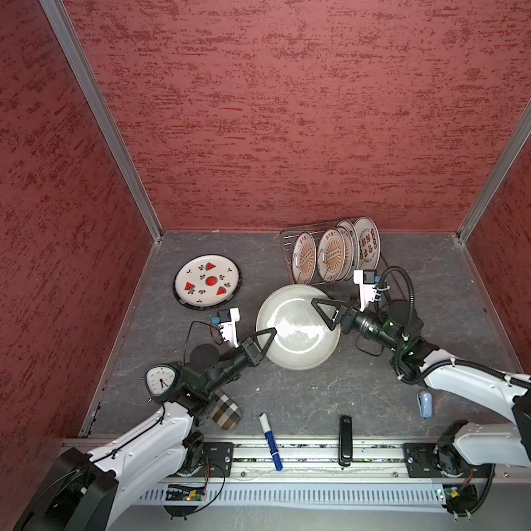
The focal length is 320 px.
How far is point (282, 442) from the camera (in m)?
0.788
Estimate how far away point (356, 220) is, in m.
1.086
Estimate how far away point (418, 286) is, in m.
1.098
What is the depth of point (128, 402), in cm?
83.8
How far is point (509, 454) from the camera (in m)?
0.533
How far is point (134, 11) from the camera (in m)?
0.740
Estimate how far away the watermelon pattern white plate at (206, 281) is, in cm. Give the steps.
Opposite edges: (171, 281), (241, 281)
True size ≈ 23.1 cm
Size in the image = 241 - 171 = 70 px
Depth = focal length · true size / size in the image = 320 · 23.1 / 70 = 105.6 cm
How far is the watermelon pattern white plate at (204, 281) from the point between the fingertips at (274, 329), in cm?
40.2
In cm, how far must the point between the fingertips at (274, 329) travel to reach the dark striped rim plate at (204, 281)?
40.2
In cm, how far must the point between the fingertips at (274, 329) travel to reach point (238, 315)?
10.0
